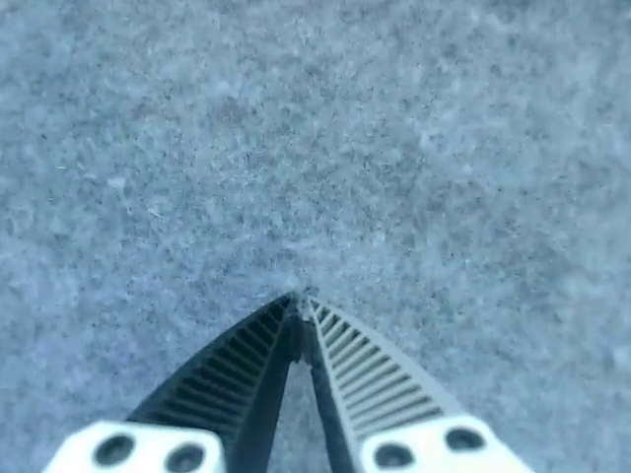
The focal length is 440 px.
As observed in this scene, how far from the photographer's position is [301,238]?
14.1 cm

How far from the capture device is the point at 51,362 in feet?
0.466

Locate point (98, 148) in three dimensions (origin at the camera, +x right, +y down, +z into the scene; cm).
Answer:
(-7.2, -2.9, 14.8)

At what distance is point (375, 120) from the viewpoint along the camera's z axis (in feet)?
0.469

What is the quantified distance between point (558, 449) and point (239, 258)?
0.362 ft

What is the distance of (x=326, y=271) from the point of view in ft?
0.457

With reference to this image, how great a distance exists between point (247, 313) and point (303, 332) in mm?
23

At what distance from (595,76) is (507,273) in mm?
68

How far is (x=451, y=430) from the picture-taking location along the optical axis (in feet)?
0.251

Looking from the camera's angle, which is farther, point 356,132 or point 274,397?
point 356,132

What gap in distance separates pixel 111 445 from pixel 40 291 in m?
0.090

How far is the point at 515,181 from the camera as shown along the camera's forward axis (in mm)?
138

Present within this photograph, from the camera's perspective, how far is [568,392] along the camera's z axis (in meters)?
0.131

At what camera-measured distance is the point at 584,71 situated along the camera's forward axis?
0.458 feet

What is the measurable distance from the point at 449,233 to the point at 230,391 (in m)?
0.081

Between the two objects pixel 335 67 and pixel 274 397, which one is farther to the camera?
pixel 335 67

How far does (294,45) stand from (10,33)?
101mm

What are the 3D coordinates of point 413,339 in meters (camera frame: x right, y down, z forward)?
(0.030, 0.031, 0.136)

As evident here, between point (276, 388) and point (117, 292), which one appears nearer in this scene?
point (276, 388)

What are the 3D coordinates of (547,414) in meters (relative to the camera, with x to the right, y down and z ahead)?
(0.068, 0.052, 0.131)

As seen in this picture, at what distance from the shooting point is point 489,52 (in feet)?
0.467
